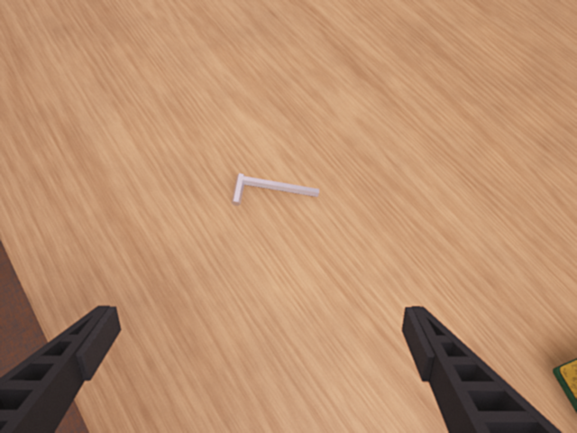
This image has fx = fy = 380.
Between the hex key at [270, 185] and the spot at pixel [463, 127], the nearer to the camera turns out to be the hex key at [270, 185].
The distance of the spot at pixel [85, 101] from the hex key at [270, 185] is about 17.3 centimeters.
The spot at pixel [518, 346] is at a depth of 27.5 centimeters.
The spot at pixel [42, 135] and the spot at pixel [27, 65] are 8.1 centimeters apart.
